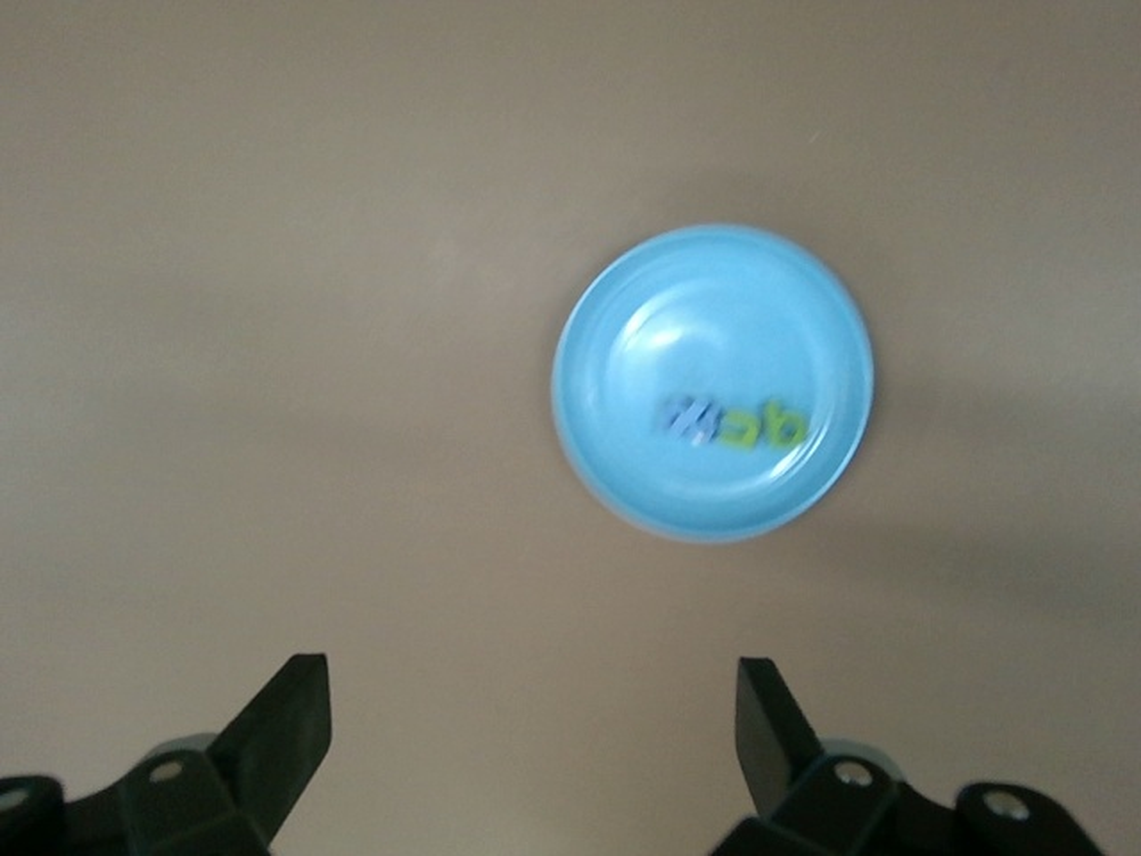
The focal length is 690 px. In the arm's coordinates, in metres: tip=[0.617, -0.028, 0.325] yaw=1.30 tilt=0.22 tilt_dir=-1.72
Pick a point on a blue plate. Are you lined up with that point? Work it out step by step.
Blue plate: at (624, 304)
Where the gripper would land: (664, 473)
Error right in the picture ≈ -0.024 m
Error up in the picture ≈ 0.114 m
Picture right, in the arm's axes = (cos(yaw), sin(yaw)) = (cos(1.30), sin(1.30)) = (0.267, 0.964)
Picture up, in the arm's axes = (-sin(yaw), cos(yaw)) = (-0.964, 0.267)
Move = error right × picture right + error up × picture up = -0.024 × (0.267, 0.964) + 0.114 × (-0.964, 0.267) = (-0.116, 0.007) m
New position = tip + move = (0.617, -0.028) + (-0.116, 0.007) = (0.501, -0.021) m
Length of the move = √((-0.116)² + 0.007²) = 0.116 m
Lined up (within 0.02 m)? 0.116 ≥ 0.02, so no
